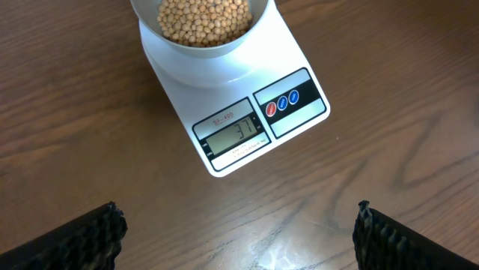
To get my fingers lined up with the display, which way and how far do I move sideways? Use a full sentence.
The left/right gap between the gripper fingers and the display measures 0.1 centimeters to the right.

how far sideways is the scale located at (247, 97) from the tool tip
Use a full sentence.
The side offset from the fingertips to the scale works out to 0.6 centimeters to the right.

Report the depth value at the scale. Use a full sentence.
In camera coordinates, the scale has a depth of 25.9 centimeters.

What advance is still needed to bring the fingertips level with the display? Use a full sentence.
Along the gripper's pointing direction, the display lies ahead of the fingertips by 16.3 centimeters.

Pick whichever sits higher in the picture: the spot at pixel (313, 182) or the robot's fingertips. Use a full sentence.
In the picture, the spot at pixel (313, 182) appears higher than the robot's fingertips.

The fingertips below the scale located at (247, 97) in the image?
Yes.

